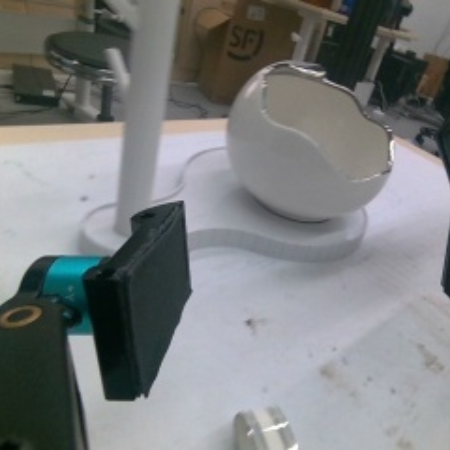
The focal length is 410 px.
For a 0.23 meters opening, is the white bowl narrow enough? Reply YES or NO. -> YES
Quick check: how far is the white bowl located at (310, 149) from the cardboard box located at (250, 42)? Report lengths in m. -> 2.46 meters
From where the camera stands, is the cardboard box located at (250, 42) or the white bowl closer? -> the white bowl
